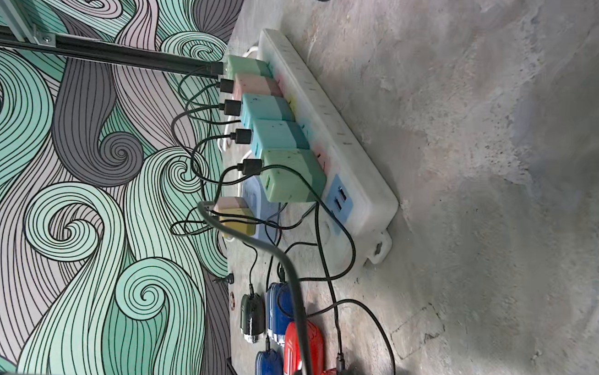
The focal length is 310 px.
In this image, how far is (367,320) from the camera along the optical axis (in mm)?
244

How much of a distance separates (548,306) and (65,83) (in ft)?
2.929

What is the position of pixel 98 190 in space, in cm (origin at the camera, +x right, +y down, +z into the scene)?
(-44.7, 0.8, 72.2)

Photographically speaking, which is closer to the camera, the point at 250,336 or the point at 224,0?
the point at 250,336

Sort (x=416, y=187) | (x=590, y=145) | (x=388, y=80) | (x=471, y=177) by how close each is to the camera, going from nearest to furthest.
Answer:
(x=590, y=145), (x=471, y=177), (x=416, y=187), (x=388, y=80)

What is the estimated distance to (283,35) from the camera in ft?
1.343

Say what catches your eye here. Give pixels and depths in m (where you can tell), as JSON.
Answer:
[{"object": "long white power strip", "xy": [345, 140], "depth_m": 0.256}, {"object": "black charging cable", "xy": [299, 321]}]

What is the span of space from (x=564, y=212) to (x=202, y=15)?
715mm

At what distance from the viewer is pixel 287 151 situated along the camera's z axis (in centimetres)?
26.3

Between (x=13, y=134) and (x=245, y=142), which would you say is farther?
(x=13, y=134)

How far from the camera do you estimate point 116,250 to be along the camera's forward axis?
0.722 meters

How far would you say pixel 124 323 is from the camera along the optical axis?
2.333 ft

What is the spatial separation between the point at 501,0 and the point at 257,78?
0.233m

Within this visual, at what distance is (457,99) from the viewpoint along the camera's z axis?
0.177 metres

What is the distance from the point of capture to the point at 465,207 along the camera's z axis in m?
0.169

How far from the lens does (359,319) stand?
254 millimetres

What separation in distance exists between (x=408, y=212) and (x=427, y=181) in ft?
0.081

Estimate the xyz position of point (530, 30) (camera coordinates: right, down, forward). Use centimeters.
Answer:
(10.8, -6.8, 14.3)
